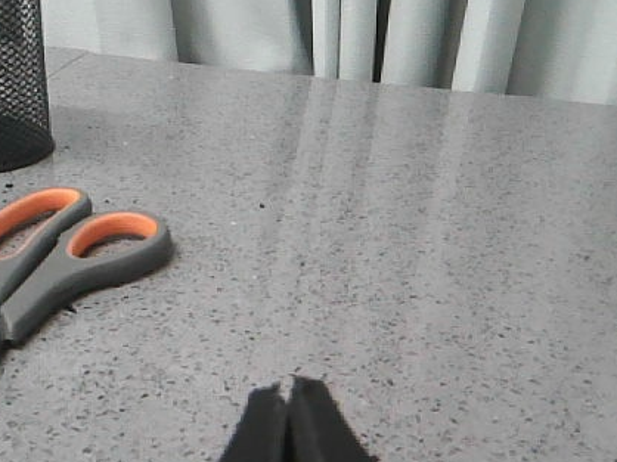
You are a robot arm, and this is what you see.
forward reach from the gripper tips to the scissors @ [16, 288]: 145 mm
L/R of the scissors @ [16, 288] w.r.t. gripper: left
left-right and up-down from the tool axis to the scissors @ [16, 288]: left by 98 mm, down by 38 mm
